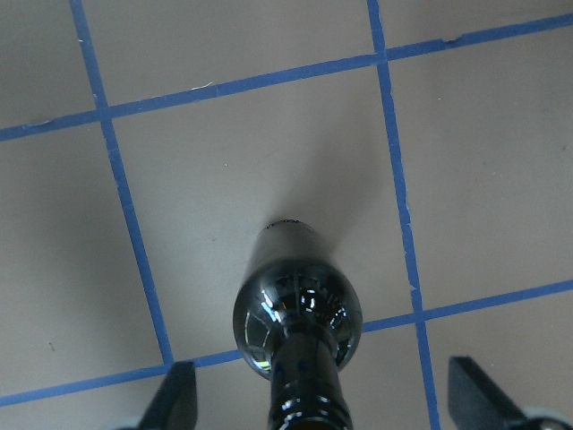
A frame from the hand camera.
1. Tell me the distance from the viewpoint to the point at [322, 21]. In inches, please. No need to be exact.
14
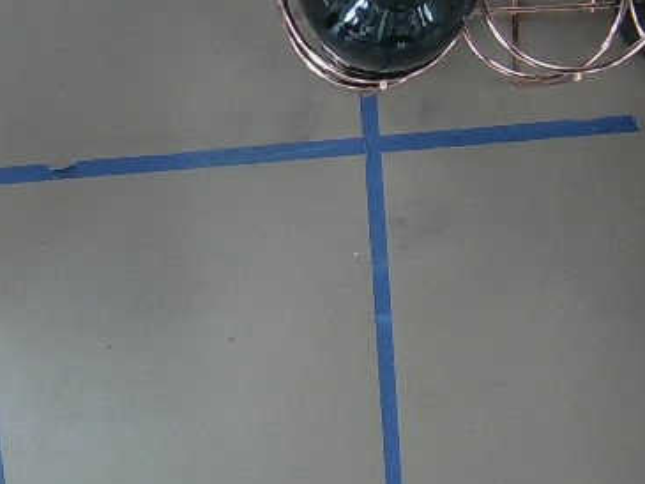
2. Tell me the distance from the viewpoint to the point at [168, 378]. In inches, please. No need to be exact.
19
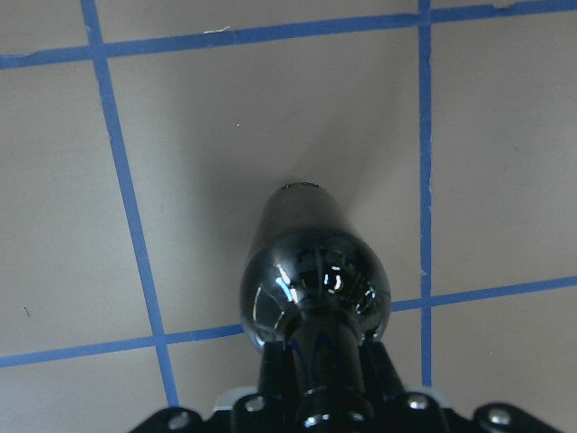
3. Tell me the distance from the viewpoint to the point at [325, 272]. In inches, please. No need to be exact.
7
